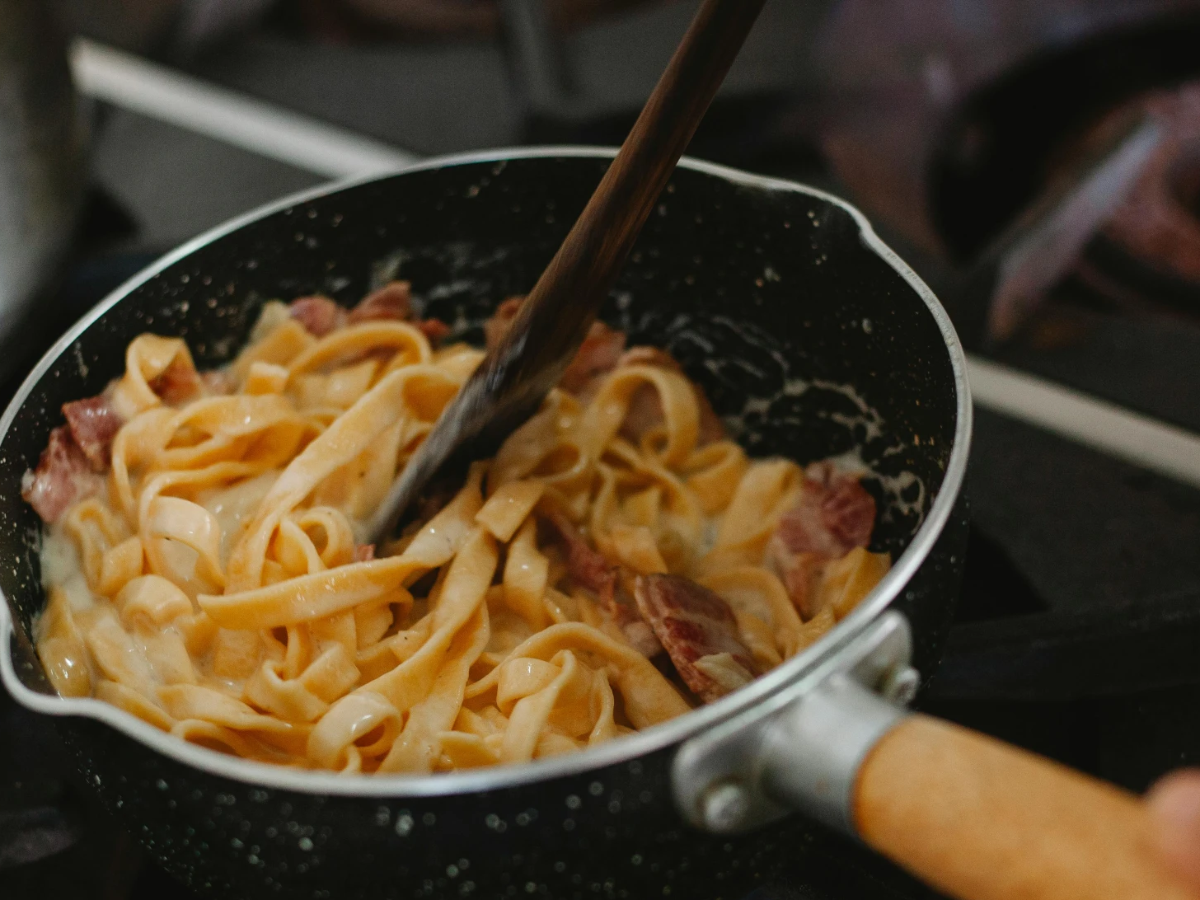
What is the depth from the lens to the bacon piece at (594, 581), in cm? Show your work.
Edge pixels: (536, 507), (661, 647)
Physical size parallel to the image plane ≈ 4.2 cm
Apparent size = √((661 - 536)² + (647 - 507)²) = 188 px
Focal length ≈ 3300 px
Depth = focal length × physical size / apparent size = 3300 × 4.2 / 188 = 73.7 cm
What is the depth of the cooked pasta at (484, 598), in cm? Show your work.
Edge pixels: (42, 566), (878, 506)
Physical size parallel to the image plane ≈ 18.5 cm
Apparent size = √((878 - 42)² + (566 - 506)²) = 838 px
Depth = focal length × physical size / apparent size = 3300 × 18.5 / 838 = 72.9 cm
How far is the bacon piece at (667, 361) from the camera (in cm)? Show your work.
Edge pixels: (630, 346), (720, 440)
Physical size parallel to the image plane ≈ 3.1 cm
Apparent size = √((720 - 630)² + (440 - 346)²) = 130 px
Depth = focal length × physical size / apparent size = 3300 × 3.1 / 130 = 78.7 cm
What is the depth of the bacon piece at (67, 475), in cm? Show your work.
Edge pixels: (22, 496), (81, 449)
Physical size parallel to the image plane ≈ 1.6 cm
Apparent size = √((81 - 22)² + (496 - 449)²) = 75 px
Depth = focal length × physical size / apparent size = 3300 × 1.6 / 75 = 70.4 cm
